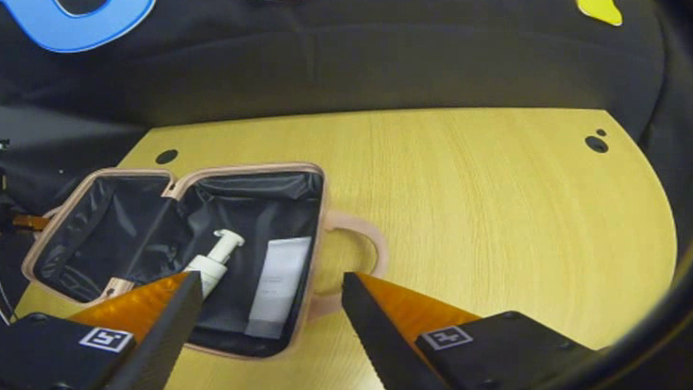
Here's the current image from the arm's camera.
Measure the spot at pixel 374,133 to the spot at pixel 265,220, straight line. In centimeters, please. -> 26.0 cm
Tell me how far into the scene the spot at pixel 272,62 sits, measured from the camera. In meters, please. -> 0.409 m
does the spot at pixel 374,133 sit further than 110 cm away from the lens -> no
